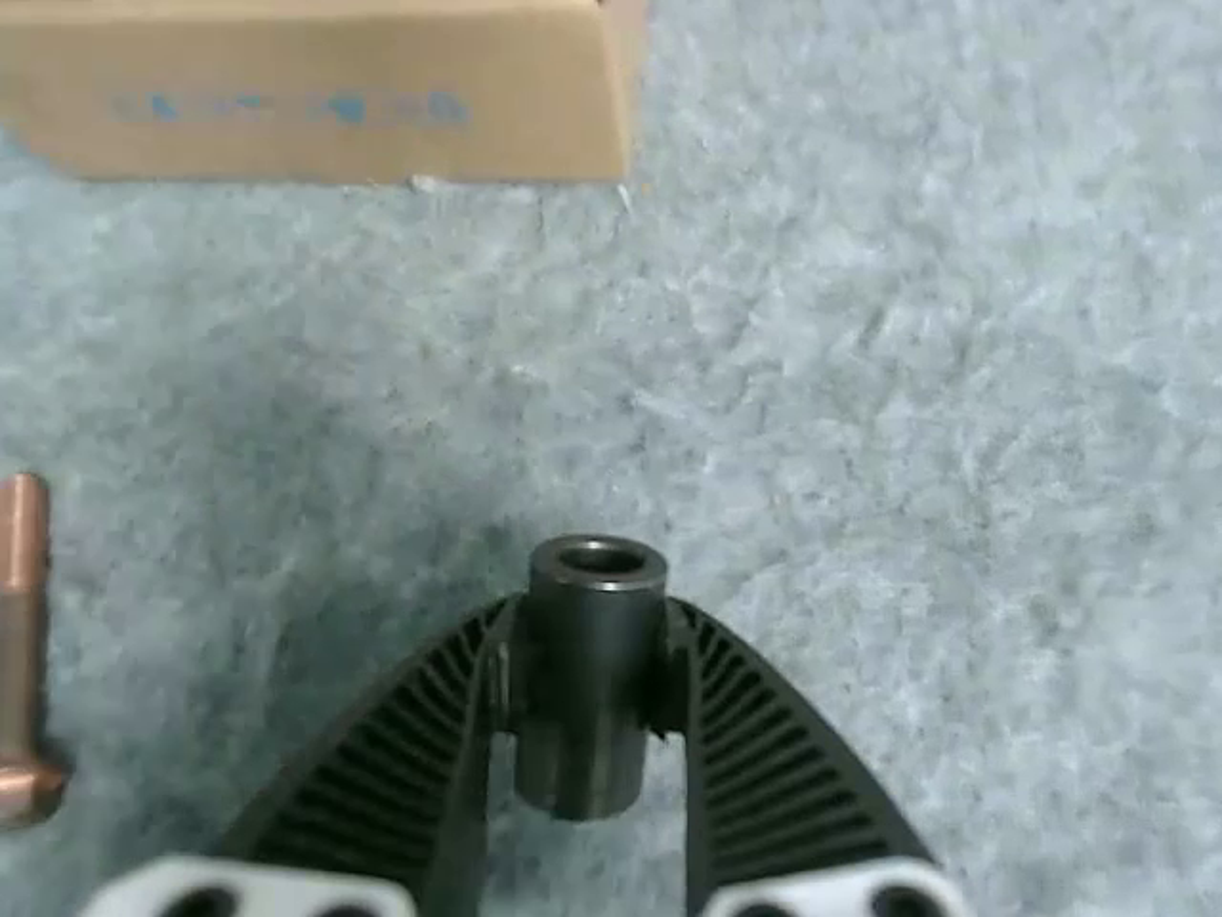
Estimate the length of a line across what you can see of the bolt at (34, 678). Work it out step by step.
Real size ≈ 7.3 cm
Endpoints: (34, 474), (34, 824)
Size in the image = 824 - 474 = 350 px
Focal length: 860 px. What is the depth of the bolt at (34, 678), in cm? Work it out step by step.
Distance = focal length · real size / size in the image = 860 · 7.3 / 350 = 17.9 cm
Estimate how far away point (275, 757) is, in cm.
16.6
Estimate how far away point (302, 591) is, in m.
0.178
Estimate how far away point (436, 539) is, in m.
0.179
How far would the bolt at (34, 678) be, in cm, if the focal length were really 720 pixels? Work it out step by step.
Distance = focal length · real size / size in the image = 720 · 7.3 / 350 = 15.0 cm
